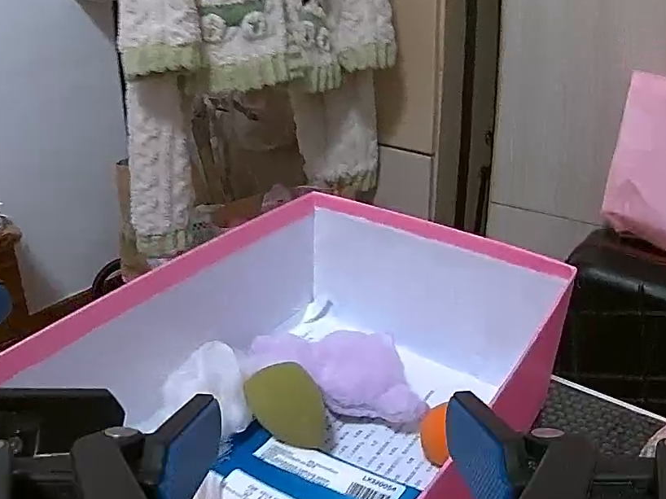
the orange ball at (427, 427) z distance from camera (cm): 35
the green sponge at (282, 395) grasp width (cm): 4
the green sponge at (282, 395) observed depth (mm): 342
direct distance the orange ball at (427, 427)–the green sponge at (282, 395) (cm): 9
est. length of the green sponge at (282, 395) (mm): 56
